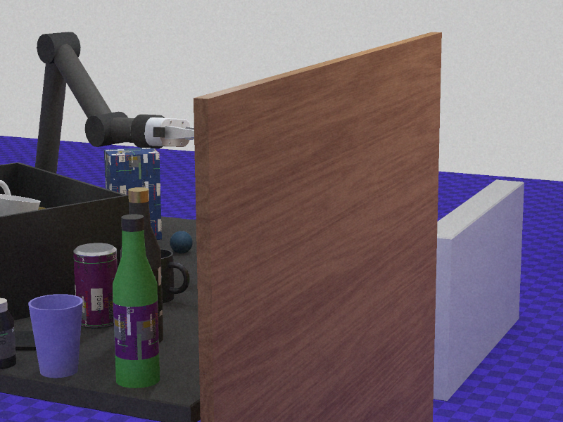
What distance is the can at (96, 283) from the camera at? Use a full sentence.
The camera depth at the can at (96, 283) is 1.93 metres.
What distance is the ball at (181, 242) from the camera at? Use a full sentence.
The camera depth at the ball at (181, 242) is 2.36 metres.
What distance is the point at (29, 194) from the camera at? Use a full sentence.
The camera depth at the point at (29, 194) is 2.35 metres.
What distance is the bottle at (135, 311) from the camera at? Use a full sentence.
The camera depth at the bottle at (135, 311) is 1.68 metres.
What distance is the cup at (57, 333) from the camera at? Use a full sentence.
The camera depth at the cup at (57, 333) is 1.72 metres.
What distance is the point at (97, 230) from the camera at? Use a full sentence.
The camera depth at the point at (97, 230) is 2.06 metres.
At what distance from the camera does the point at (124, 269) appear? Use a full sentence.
The point at (124, 269) has a depth from the camera of 1.68 metres.
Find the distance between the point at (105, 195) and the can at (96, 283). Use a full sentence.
The estimated distance from the can at (96, 283) to the point at (105, 195) is 0.25 metres.
